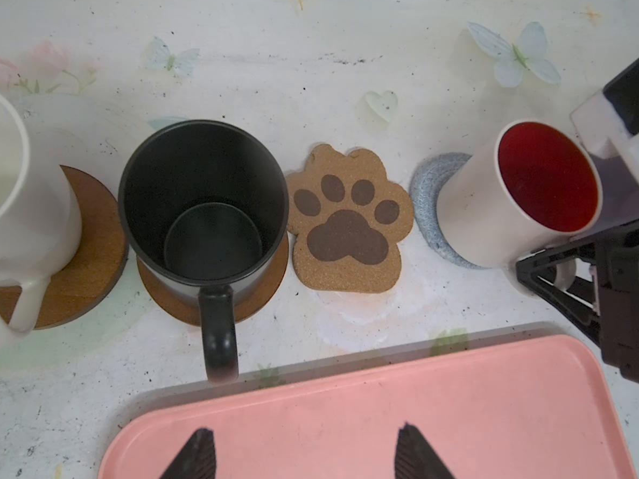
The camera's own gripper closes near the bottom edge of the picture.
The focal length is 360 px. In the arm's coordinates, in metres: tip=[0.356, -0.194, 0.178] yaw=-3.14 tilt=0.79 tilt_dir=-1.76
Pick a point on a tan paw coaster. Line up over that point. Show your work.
Tan paw coaster: at (348, 224)
Where the gripper would land: (264, 397)
Error right in the picture: about 0.064 m
Error up in the picture: about 0.123 m
Picture right, in the arm's axes = (cos(yaw), sin(yaw)) = (cos(-3.14), sin(-3.14)) = (-1.000, -0.002)
Picture up, in the arm's axes = (-sin(yaw), cos(yaw)) = (0.002, -1.000)
Move = error right * picture right + error up * picture up = 0.064 * (-1.000, -0.002) + 0.123 * (0.002, -1.000) = (-0.064, -0.123) m
Goal = tip + move = (0.356, -0.194) + (-0.064, -0.123) = (0.292, -0.317) m
Distance to move = sqrt((-0.064)^2 + (-0.123)^2) = 0.139 m
Lined up before the move (within 0.02 m)? 0.139 >= 0.02, so no
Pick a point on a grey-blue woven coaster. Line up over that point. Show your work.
Grey-blue woven coaster: at (428, 202)
Where the gripper would land: (264, 397)
Error right in the picture: about 0.137 m
Error up in the picture: about 0.148 m
Picture right, in the arm's axes = (cos(yaw), sin(yaw)) = (cos(-3.14), sin(-3.14)) = (-1.000, -0.002)
Picture up, in the arm's axes = (-sin(yaw), cos(yaw)) = (0.002, -1.000)
Move = error right * picture right + error up * picture up = 0.137 * (-1.000, -0.002) + 0.148 * (0.002, -1.000) = (-0.137, -0.148) m
Goal = tip + move = (0.356, -0.194) + (-0.137, -0.148) = (0.219, -0.342) m
Distance to move = sqrt((-0.137)^2 + (-0.148)^2) = 0.202 m
Lined up before the move (within 0.02 m)? 0.202 >= 0.02, so no
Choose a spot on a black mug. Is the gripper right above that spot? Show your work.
Black mug: at (203, 207)
Where the gripper would land: (264, 397)
Error right in the picture: about -0.049 m
Error up in the picture: about 0.122 m
Picture right, in the arm's axes = (cos(yaw), sin(yaw)) = (cos(-3.14), sin(-3.14)) = (-1.000, -0.002)
Picture up, in the arm's axes = (-sin(yaw), cos(yaw)) = (0.002, -1.000)
Move = error right * picture right + error up * picture up = -0.049 * (-1.000, -0.002) + 0.122 * (0.002, -1.000) = (0.049, -0.122) m
Goal = tip + move = (0.356, -0.194) + (0.049, -0.122) = (0.405, -0.316) m
Distance to move = sqrt(0.049^2 + (-0.122)^2) = 0.131 m
Lined up (within 0.02 m)? 0.131 >= 0.02, so no
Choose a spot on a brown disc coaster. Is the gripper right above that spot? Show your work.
Brown disc coaster: at (94, 245)
Where the gripper would land: (264, 397)
Error right in the picture: about -0.119 m
Error up in the picture: about 0.093 m
Picture right, in the arm's axes = (cos(yaw), sin(yaw)) = (cos(-3.14), sin(-3.14)) = (-1.000, -0.002)
Picture up, in the arm's axes = (-sin(yaw), cos(yaw)) = (0.002, -1.000)
Move = error right * picture right + error up * picture up = -0.119 * (-1.000, -0.002) + 0.093 * (0.002, -1.000) = (0.119, -0.093) m
Goal = tip + move = (0.356, -0.194) + (0.119, -0.093) = (0.475, -0.287) m
Distance to move = sqrt(0.119^2 + (-0.093)^2) = 0.151 m
Lined up (within 0.02 m)? 0.151 >= 0.02, so no
